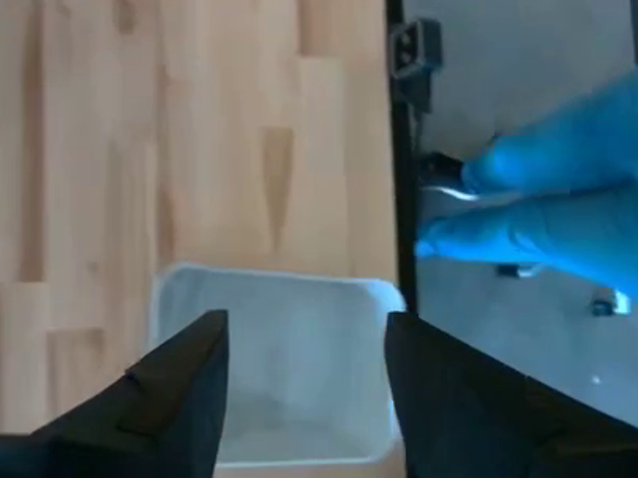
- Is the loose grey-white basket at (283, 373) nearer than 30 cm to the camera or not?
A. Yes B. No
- B
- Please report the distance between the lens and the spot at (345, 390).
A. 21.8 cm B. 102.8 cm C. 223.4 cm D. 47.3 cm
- D
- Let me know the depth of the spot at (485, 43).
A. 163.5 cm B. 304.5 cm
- A
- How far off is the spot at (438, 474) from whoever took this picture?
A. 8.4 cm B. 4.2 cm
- A
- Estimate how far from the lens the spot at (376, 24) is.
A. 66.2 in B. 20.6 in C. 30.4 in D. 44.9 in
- B
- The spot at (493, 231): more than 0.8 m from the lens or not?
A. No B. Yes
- B
